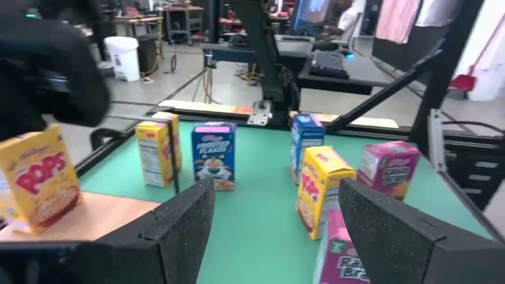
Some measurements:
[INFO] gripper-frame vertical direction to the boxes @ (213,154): down
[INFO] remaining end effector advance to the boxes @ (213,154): 30.5 cm
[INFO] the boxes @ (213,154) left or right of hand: left
